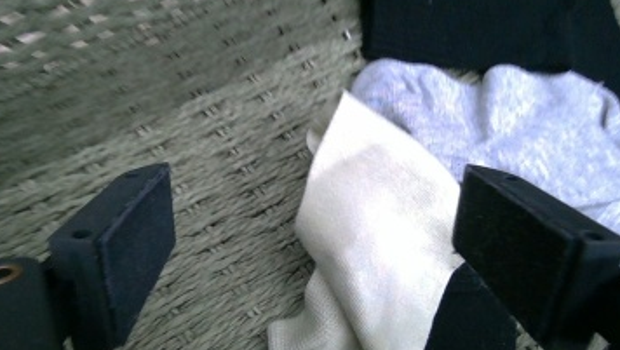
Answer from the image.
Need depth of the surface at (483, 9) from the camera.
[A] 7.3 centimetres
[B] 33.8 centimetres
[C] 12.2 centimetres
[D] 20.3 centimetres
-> D
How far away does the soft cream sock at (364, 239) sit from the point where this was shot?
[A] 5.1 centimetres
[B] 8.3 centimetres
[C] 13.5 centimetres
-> C
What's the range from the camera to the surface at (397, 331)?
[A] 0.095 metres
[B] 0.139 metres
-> B
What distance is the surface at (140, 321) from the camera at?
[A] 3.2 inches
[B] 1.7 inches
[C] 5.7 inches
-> C
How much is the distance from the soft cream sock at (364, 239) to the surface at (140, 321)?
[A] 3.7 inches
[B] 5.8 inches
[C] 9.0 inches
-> A
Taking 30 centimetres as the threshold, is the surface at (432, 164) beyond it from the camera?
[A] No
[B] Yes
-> A
